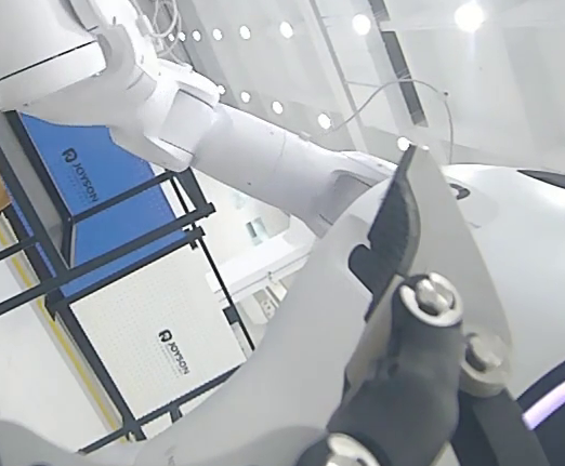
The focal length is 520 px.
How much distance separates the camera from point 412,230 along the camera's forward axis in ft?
0.370

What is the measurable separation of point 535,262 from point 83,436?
3.072m

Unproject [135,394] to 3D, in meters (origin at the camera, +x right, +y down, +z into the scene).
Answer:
(-1.016, 1.133, 3.743)

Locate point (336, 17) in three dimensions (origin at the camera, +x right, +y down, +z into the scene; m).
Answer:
(0.603, -2.241, 5.429)

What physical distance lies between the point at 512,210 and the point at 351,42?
5497 mm

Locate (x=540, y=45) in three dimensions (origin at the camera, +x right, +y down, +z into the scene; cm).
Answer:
(195.4, -142.3, 424.2)

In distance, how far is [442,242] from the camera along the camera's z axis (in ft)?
0.373

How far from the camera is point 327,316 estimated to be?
43.9 cm

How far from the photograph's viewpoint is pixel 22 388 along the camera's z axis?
2385mm

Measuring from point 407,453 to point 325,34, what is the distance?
5906mm

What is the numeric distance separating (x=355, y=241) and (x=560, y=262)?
5.60 inches

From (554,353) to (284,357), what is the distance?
0.601 feet

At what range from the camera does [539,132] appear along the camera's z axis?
15.496ft

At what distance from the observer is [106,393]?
139.82 inches

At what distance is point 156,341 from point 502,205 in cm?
349.1

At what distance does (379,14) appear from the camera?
5150 millimetres

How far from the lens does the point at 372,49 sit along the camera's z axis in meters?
5.257

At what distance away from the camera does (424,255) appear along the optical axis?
11.0cm
